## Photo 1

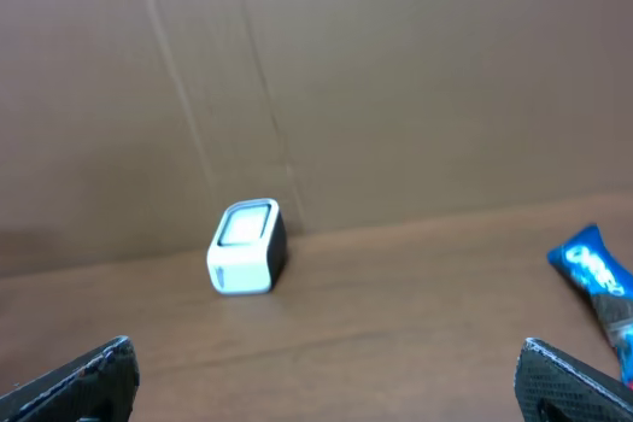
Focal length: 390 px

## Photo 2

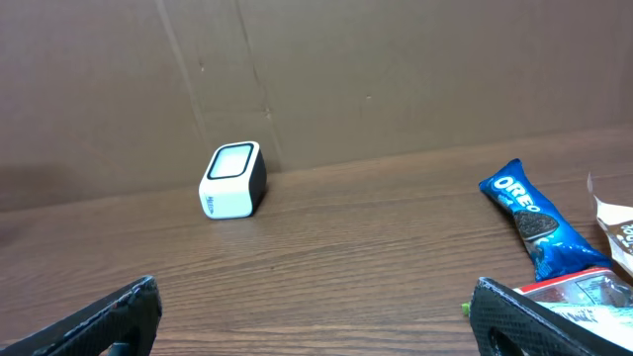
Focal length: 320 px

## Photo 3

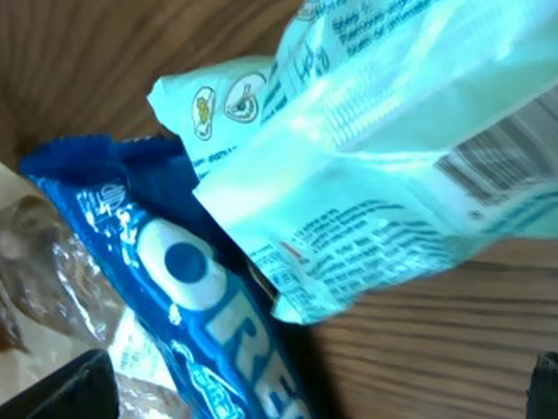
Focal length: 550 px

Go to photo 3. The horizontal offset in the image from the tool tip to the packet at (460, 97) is 2.1 cm right.
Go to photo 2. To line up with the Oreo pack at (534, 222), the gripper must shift right.
